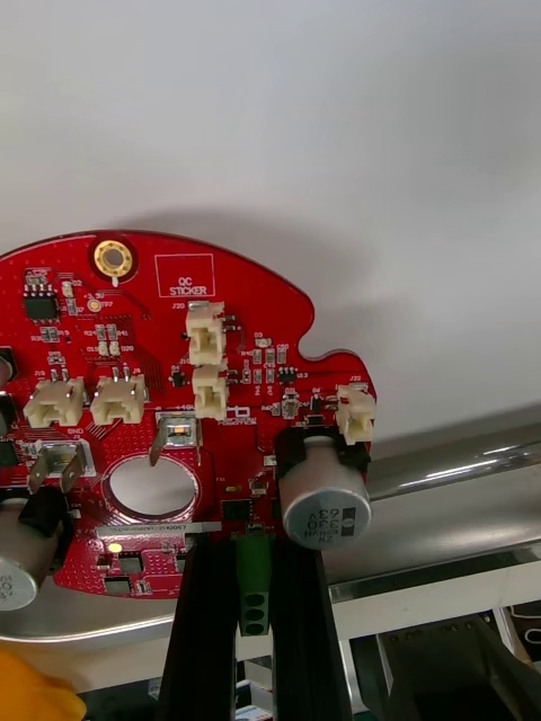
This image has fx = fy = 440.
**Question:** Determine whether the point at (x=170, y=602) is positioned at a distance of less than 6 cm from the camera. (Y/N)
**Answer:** N

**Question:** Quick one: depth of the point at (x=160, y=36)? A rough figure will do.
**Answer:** Estimated at 7 cm.

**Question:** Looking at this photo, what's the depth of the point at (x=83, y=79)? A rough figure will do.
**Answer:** Roughly 8 cm.

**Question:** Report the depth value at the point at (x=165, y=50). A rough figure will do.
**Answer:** It's roughly 7 cm from the lens.

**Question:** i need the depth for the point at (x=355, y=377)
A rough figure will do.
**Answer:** About 10 cm from the camera.

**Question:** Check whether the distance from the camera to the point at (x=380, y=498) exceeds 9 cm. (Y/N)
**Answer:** Y

